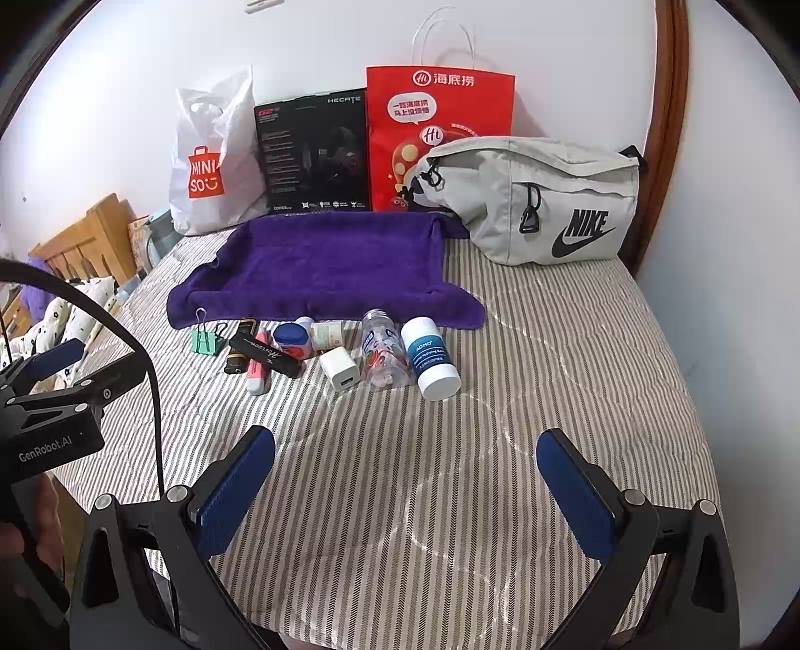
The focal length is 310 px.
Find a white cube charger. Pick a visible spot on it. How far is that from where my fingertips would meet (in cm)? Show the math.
Where the fingertips would meet: at (408, 424), depth ≈ 12.9 cm
White cube charger: at (340, 369), depth ≈ 26.6 cm
Ahead = object depth − fingertip depth = 26.6 − 12.9 = 13.7 cm
Right of the fingertips ≈ -5.9 cm
Down from the fingertips ≈ -1.1 cm
Total distance = √(ahead² + right² + down²) = √(13.7² + (-5.9)² + (-1.1)²) = 15.0 cm
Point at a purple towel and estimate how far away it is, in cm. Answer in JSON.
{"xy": [320, 265], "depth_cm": 40.9}
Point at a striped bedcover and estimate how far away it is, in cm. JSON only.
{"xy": [404, 520], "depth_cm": 20.0}
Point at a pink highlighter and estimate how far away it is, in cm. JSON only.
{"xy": [256, 384], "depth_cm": 26.9}
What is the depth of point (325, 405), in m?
0.27
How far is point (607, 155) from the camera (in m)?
0.35
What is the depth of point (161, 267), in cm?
45.4
